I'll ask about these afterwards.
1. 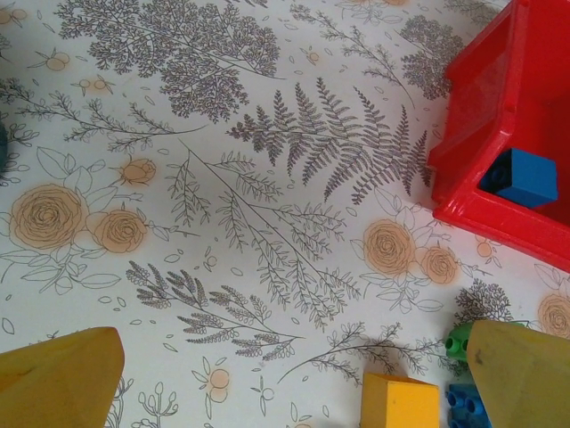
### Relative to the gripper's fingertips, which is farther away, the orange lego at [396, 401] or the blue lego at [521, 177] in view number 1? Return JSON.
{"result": "blue lego"}

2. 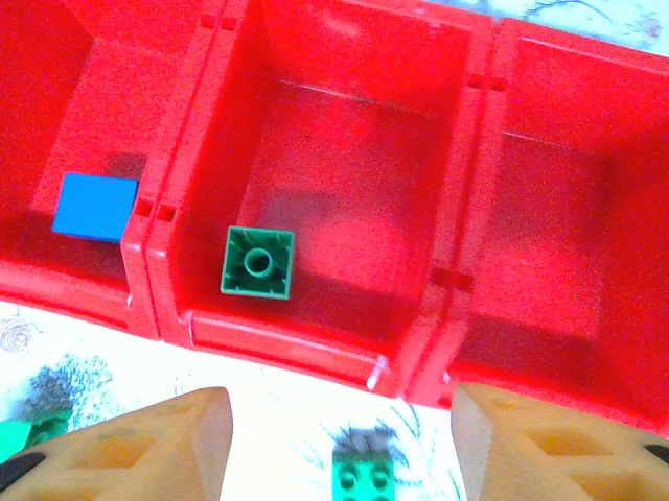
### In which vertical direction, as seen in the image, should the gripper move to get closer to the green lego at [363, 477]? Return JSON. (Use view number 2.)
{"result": "down"}

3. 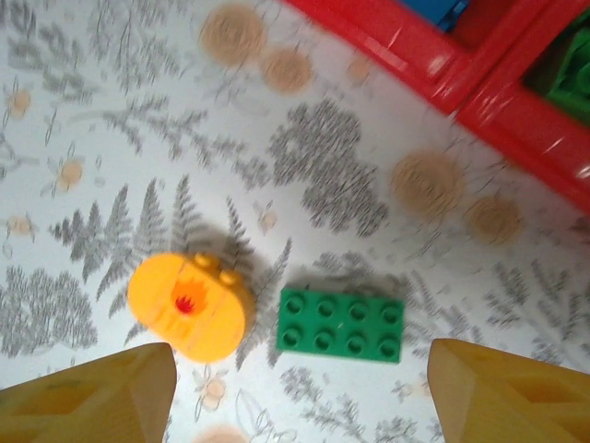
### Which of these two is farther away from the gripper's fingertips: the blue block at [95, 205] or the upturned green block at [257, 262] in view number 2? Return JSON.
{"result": "blue block"}

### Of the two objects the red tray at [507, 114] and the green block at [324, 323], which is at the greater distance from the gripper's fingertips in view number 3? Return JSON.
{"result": "red tray"}

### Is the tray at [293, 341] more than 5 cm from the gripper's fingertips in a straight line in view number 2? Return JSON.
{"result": true}

